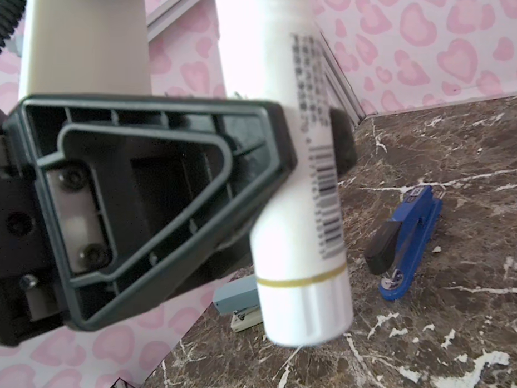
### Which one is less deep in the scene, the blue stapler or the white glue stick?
white glue stick

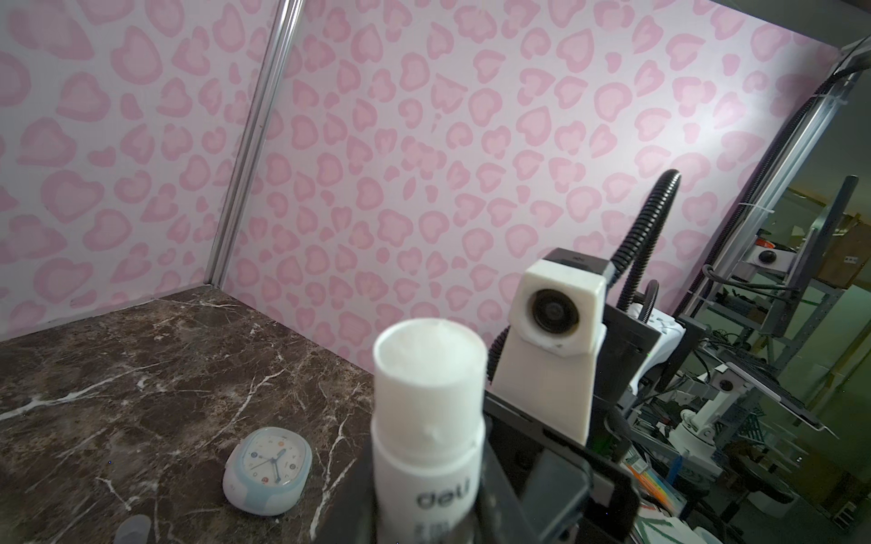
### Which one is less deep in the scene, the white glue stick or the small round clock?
white glue stick

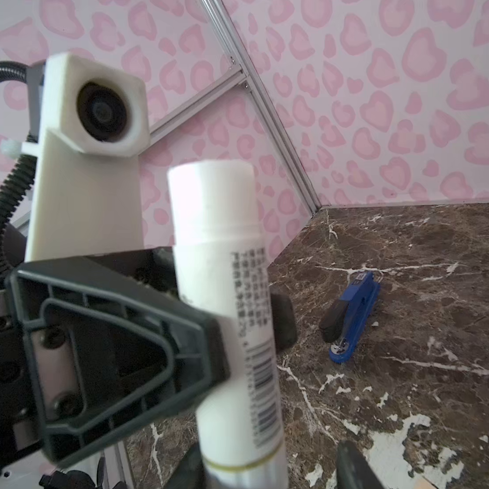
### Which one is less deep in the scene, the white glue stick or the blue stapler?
white glue stick

